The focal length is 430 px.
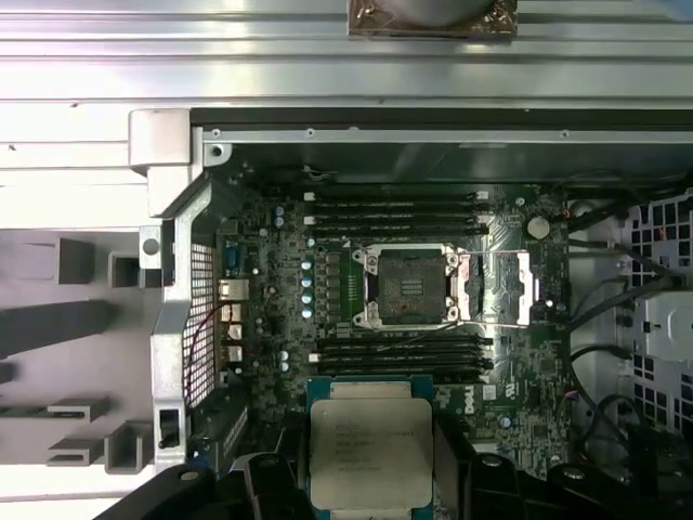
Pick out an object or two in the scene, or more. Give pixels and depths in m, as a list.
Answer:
- socket (410, 284): 0.376 m
- green motherboard (272, 282): 0.377 m

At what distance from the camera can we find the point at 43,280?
1.232ft

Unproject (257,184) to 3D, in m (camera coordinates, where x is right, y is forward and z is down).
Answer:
(-0.076, 0.374, -0.071)

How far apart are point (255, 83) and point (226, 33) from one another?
56 millimetres

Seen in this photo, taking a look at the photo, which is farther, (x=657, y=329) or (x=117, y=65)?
(x=117, y=65)

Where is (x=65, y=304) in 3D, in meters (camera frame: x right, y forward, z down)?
(-0.216, 0.329, 0.030)

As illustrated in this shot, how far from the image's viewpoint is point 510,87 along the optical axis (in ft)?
1.333

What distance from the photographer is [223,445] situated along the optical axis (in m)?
0.281

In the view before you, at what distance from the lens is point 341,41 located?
401mm

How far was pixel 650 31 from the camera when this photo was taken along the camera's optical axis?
0.409 metres

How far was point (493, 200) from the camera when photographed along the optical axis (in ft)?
1.257

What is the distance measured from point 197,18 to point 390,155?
261mm

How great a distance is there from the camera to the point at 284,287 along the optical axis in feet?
1.237

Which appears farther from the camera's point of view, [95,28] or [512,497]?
[95,28]

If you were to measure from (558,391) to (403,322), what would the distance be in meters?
0.154

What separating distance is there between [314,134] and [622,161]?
235mm

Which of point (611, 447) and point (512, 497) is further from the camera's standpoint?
point (611, 447)

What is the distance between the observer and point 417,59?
403mm
